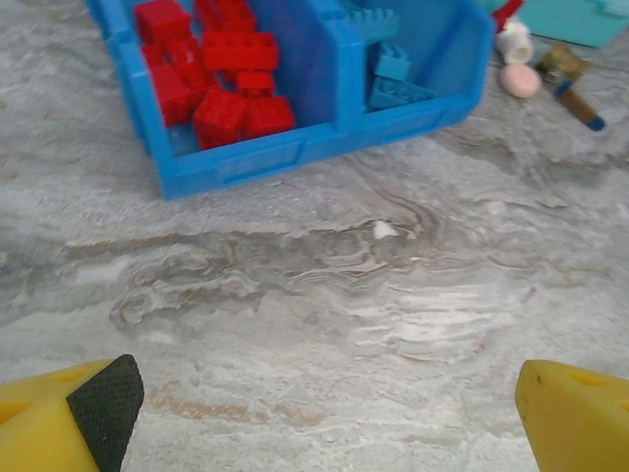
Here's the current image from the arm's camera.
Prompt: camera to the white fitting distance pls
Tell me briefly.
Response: About 47.7 centimetres.

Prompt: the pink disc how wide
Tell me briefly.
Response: 5.0 centimetres, roughly.

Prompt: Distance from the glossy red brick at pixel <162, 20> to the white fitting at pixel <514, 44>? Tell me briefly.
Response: Around 41.0 centimetres, point to point.

